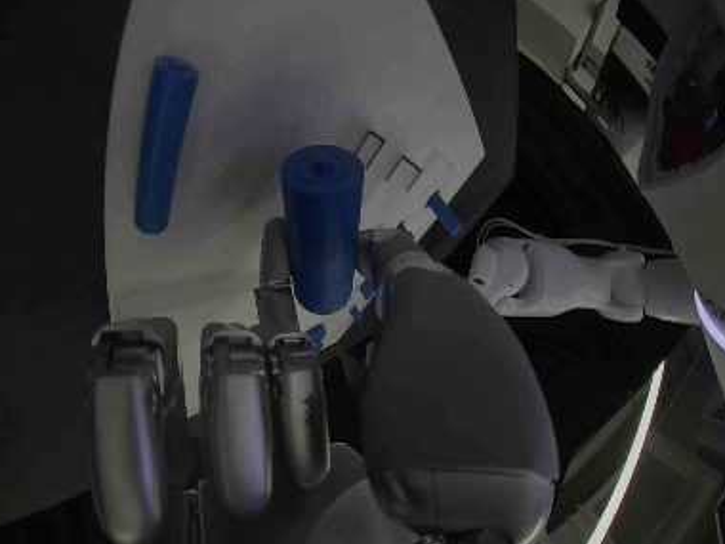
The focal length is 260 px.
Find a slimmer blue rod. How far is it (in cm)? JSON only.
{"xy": [163, 142], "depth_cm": 6.5}
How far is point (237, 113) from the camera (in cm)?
9.0
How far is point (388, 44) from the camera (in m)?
0.10
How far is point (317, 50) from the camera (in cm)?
9.0
